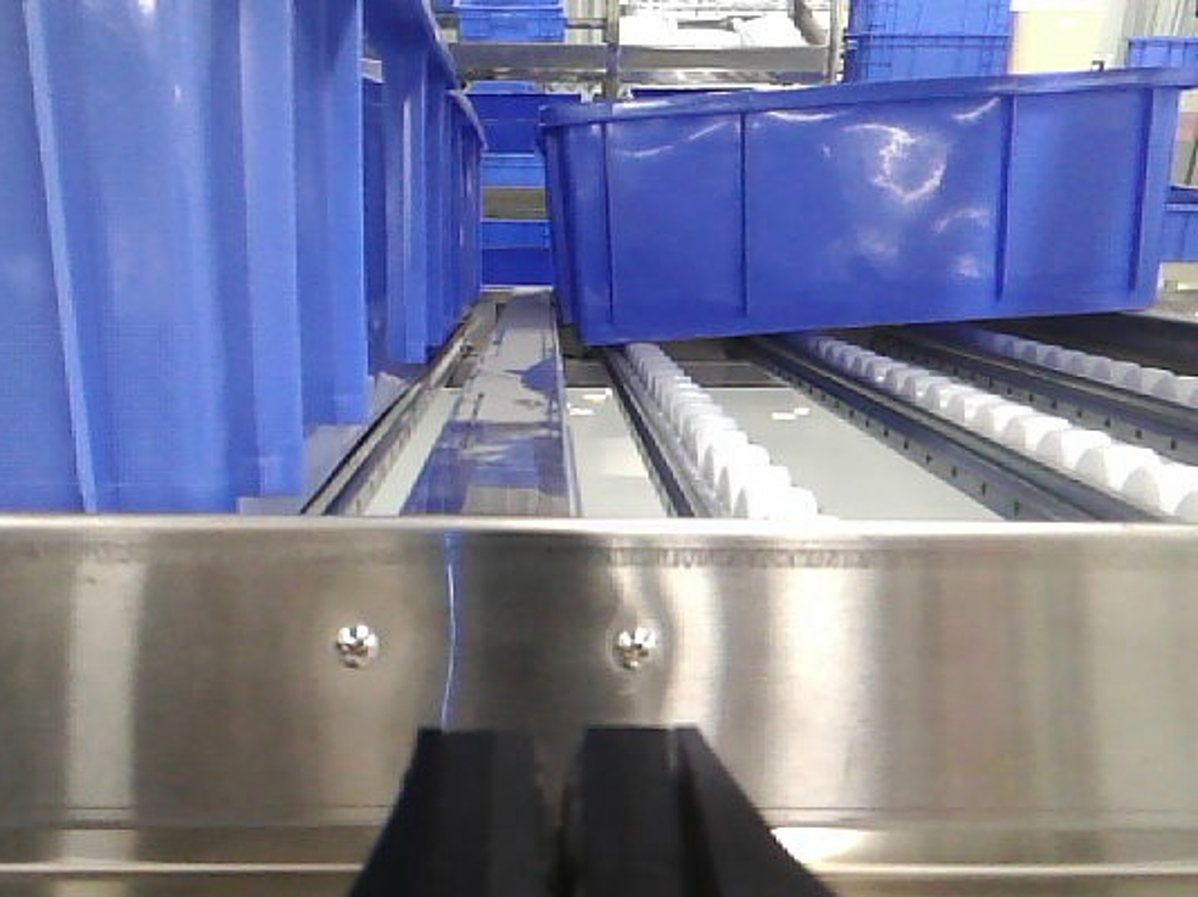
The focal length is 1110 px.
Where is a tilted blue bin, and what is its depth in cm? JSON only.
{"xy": [869, 191], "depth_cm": 81.1}
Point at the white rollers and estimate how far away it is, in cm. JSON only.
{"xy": [730, 447], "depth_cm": 44.1}
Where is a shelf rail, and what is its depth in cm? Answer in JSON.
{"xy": [553, 651], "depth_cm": 23.0}
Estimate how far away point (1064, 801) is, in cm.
23.9
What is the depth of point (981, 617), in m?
0.232
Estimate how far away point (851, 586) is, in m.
0.230
